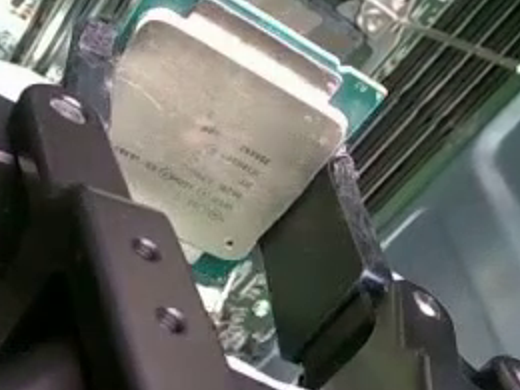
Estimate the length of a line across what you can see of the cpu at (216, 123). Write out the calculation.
Physical span ~ 4.2 cm
Endpoints: (119, 62), (308, 181)
Apparent span = sqrt((308 - 119)**2 + (181 - 62)**2) = 223 px
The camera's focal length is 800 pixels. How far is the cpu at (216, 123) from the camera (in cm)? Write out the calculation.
Distance from the camera = focal length * physical span / apparent span = 800 * 4.2 / 223 = 15.1 cm
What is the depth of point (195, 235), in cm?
16.1
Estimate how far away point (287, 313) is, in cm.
14.7
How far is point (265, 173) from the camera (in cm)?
15.0
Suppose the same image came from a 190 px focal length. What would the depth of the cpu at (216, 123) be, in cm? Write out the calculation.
Distance from the camera = focal length * physical span / apparent span = 190 * 4.2 / 223 = 3.6 cm
